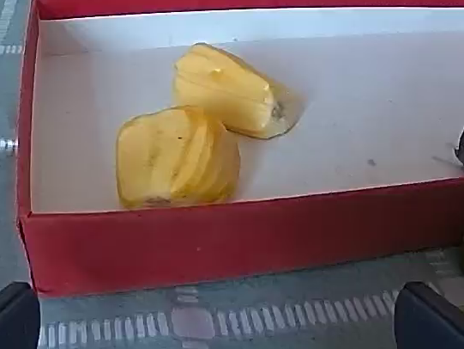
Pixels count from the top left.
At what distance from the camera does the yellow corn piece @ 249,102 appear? 264 mm.
